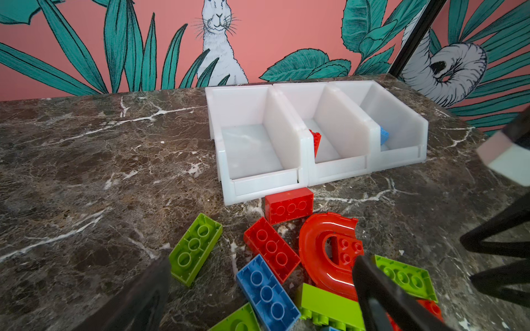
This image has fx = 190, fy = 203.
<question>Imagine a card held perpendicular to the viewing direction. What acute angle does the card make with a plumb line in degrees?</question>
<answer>48</answer>
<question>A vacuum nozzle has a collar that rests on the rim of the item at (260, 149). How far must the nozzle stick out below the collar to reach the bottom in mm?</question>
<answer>77</answer>
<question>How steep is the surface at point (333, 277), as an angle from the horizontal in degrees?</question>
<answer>7</answer>
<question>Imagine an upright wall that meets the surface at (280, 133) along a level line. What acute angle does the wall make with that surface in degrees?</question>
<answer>0</answer>
